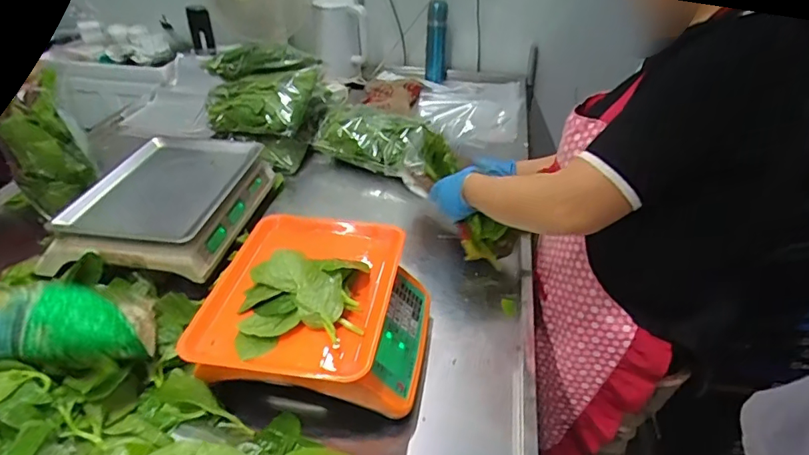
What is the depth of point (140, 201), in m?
0.871
